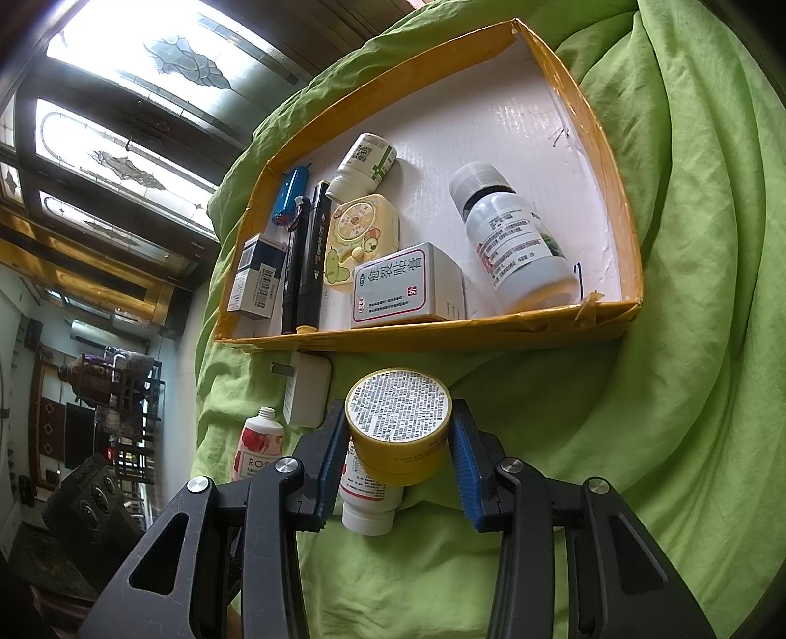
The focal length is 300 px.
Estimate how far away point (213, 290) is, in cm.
33.7
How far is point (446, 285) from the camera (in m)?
0.13
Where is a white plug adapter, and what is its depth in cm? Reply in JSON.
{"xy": [307, 391], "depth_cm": 18.4}
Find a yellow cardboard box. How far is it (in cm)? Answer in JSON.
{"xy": [442, 334], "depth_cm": 11.5}
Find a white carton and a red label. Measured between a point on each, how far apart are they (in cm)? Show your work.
White carton: pixel (406, 288), depth ≈ 12.8 cm
Red label: pixel (369, 497), depth ≈ 13.7 cm
Gap across the image ≈ 10.4 cm
Depth gap = 13.7 − 12.8 = 0.9 cm
Distance = √(gap across the image² + depth gap²) = √(10.4² + 0.9²) = 10.4 cm
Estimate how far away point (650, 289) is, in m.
0.09
